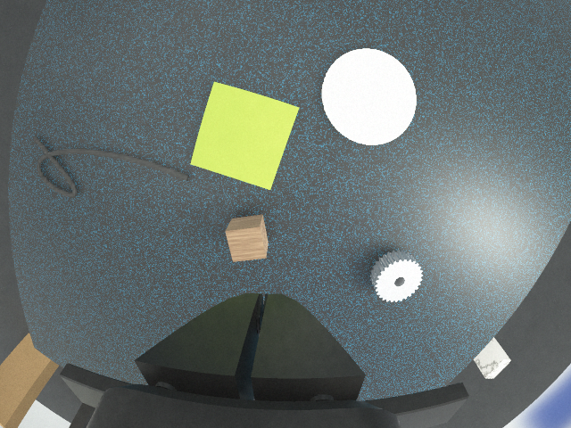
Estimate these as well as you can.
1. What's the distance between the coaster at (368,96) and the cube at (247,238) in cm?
approx. 17 centimeters
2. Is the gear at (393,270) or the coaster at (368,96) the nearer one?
the coaster
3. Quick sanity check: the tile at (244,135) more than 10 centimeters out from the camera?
yes
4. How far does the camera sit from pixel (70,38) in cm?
approx. 20 centimeters
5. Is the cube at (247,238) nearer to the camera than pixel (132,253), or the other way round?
the cube at (247,238)
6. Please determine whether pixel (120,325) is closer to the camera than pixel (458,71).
no
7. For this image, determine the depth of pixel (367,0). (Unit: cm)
approx. 19 centimeters
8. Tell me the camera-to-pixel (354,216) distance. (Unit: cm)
approx. 27 centimeters
